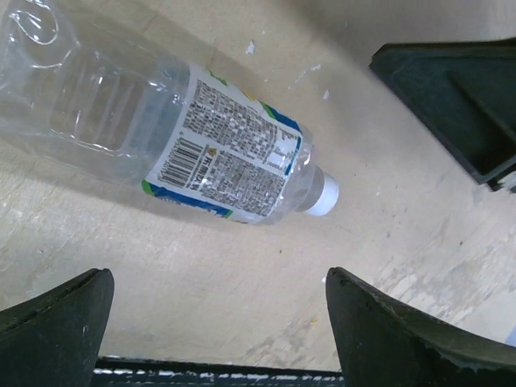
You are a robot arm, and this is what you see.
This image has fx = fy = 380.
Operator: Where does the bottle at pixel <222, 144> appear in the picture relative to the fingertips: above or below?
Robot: Above
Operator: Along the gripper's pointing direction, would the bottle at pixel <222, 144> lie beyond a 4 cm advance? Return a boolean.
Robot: True
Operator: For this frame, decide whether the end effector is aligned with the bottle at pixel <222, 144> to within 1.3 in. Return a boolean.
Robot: True
